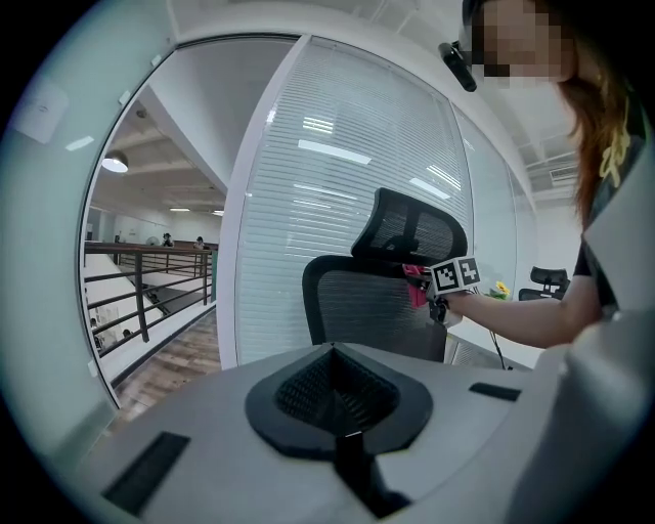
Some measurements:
<question>Quick one: the point at column 362, row 232 or the point at column 206, row 290, which is farther out from the camera?</question>
<answer>point at column 206, row 290</answer>
<question>The point at column 416, row 333 closer than 200 mm to the lens? (yes/no)</question>
<answer>no</answer>
<question>Can you tell how far the point at column 310, row 232 is from the camera, in mm?</question>
<answer>449</answer>
<question>In this picture, how far from the camera is the point at column 215, row 198, in mm?</question>
<answer>3245</answer>
